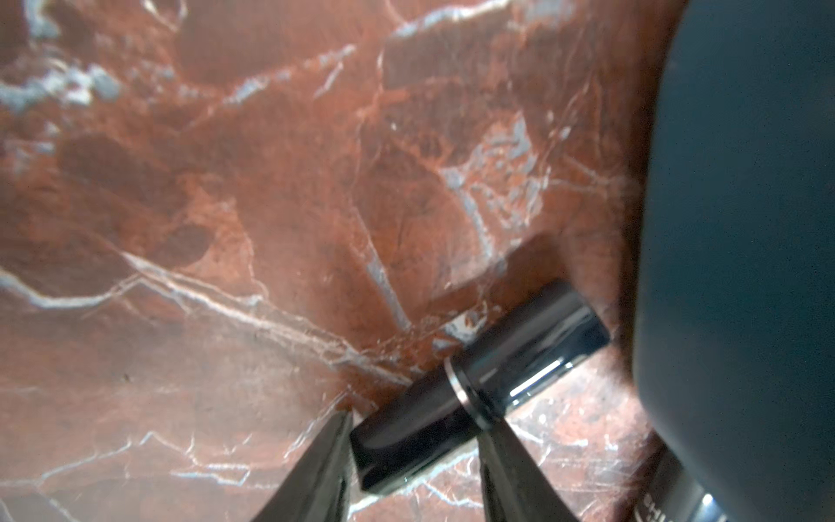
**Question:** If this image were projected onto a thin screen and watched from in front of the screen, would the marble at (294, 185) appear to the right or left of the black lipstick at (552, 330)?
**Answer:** left

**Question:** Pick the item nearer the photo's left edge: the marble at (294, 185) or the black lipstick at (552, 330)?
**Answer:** the marble

